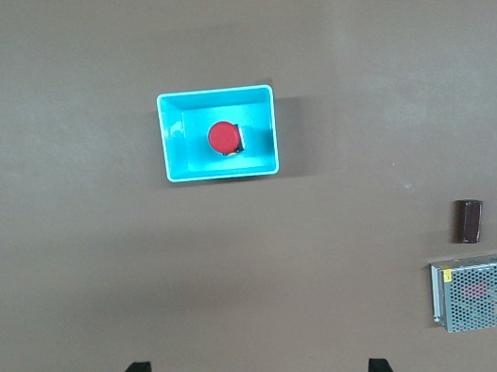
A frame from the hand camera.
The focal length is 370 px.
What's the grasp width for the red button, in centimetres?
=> It's about 4 cm across.
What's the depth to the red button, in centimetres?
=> Close to 45 cm.
